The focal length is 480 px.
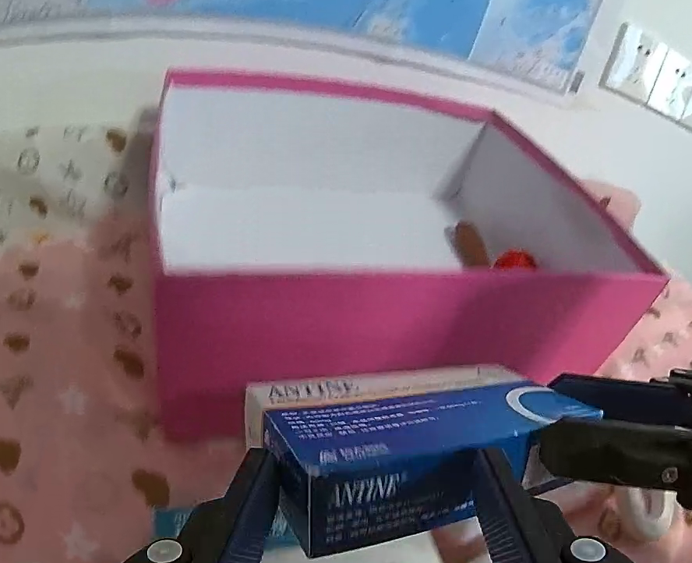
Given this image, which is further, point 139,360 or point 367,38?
point 367,38

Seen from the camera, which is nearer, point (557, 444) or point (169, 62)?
point (557, 444)

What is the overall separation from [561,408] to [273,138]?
0.31 meters

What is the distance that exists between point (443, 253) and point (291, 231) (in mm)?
127

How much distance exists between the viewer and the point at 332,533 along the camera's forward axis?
103 millimetres

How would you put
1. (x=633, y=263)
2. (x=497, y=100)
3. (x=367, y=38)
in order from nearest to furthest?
(x=633, y=263) → (x=367, y=38) → (x=497, y=100)

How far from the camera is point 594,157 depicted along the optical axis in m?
0.53

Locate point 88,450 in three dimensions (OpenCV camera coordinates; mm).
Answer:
(-125, 77, 197)

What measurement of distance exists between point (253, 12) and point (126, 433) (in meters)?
0.32

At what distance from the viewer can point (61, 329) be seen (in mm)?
250

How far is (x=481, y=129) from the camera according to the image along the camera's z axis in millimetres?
425

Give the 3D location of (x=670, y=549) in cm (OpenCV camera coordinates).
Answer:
(19.6, 15.7, 20.8)

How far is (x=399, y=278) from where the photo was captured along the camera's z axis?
183 millimetres

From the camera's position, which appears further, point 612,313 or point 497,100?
point 497,100

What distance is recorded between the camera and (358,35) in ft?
1.24

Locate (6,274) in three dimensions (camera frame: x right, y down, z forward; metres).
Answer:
(-0.237, -0.012, 0.275)

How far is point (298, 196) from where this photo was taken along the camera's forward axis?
41.2cm

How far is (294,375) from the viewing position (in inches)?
8.14

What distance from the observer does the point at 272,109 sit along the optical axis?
0.36 metres

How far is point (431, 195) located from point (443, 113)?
9.0cm

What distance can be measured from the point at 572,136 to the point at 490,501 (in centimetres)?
51.8

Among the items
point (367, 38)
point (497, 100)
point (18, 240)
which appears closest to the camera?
point (18, 240)
